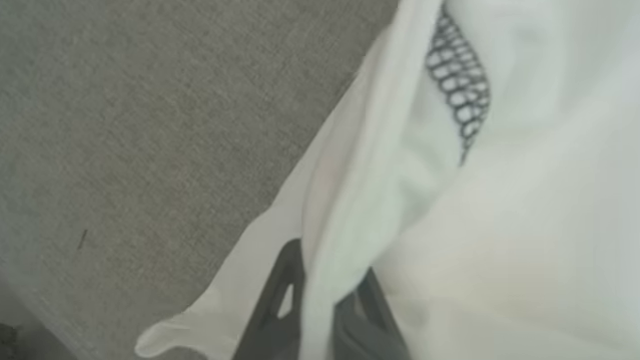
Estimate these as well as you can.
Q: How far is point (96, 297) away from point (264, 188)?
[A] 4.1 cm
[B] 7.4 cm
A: [B]
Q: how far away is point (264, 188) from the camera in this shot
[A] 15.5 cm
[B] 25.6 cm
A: [A]
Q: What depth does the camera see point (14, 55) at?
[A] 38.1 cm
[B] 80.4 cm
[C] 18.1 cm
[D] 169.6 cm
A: [C]
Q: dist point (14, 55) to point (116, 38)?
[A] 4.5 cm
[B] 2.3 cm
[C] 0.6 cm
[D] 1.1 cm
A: [A]
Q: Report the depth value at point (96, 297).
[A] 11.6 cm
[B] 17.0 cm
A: [B]
